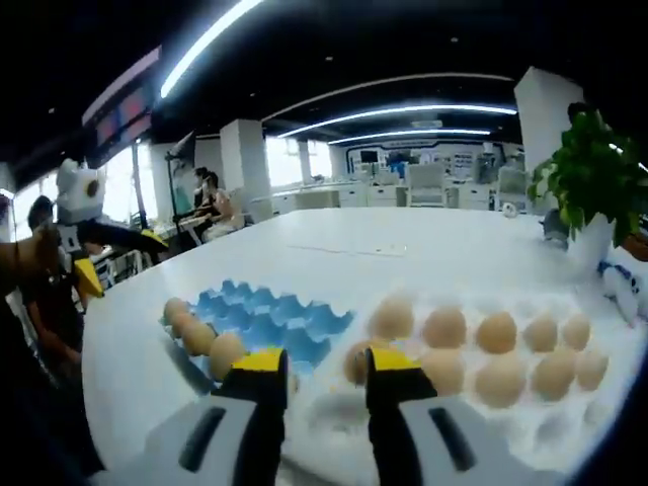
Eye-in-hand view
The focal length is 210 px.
How much larger is the depth of point (341, 139) than that of point (447, 302)? No need to be exact.
Answer: 5.9 m.
How far is the blue tray at pixel (265, 316) to point (301, 199)? No need to be exact.
Answer: Around 3.2 m, point to point.
Looking at this photo, what's the depth of point (470, 138)? No need to be exact.
Answer: About 4.8 m.
